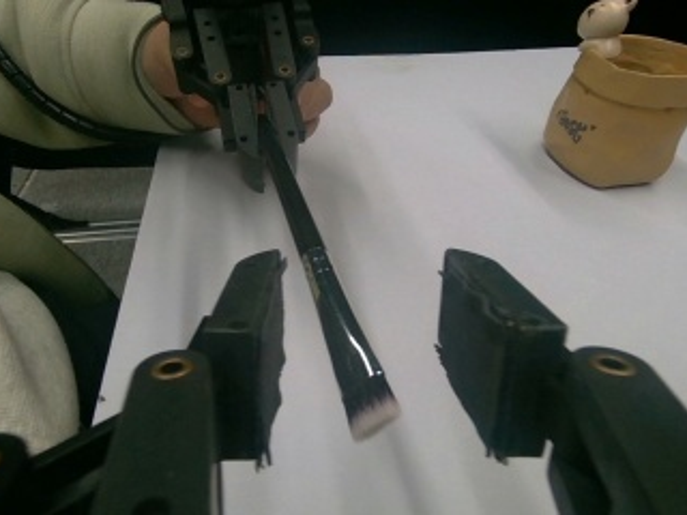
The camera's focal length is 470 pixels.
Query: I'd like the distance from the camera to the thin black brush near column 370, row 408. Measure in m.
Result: It's 0.085 m away.
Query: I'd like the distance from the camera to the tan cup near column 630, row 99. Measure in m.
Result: It's 0.273 m away.
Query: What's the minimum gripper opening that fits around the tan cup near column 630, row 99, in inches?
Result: I'd estimate 3.0 in.
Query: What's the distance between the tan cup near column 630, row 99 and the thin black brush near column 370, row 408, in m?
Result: Best guess: 0.283 m.
